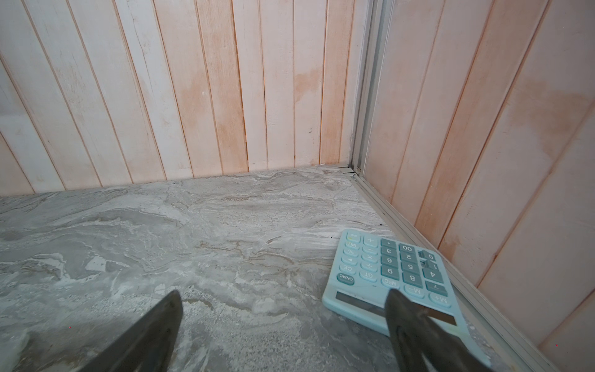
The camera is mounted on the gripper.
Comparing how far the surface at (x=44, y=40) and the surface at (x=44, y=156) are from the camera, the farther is the surface at (x=44, y=156).
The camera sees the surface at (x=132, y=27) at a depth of three hundred seventy-six millimetres.
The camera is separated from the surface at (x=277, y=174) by five hundred three millimetres.
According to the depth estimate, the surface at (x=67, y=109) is four hundred twenty millimetres from the camera.
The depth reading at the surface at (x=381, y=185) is four hundred forty-four millimetres.
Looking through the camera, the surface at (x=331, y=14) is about three hundred ninety-nine millimetres away.
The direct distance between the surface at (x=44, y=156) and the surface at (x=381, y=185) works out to seven hundred thirty-one millimetres.
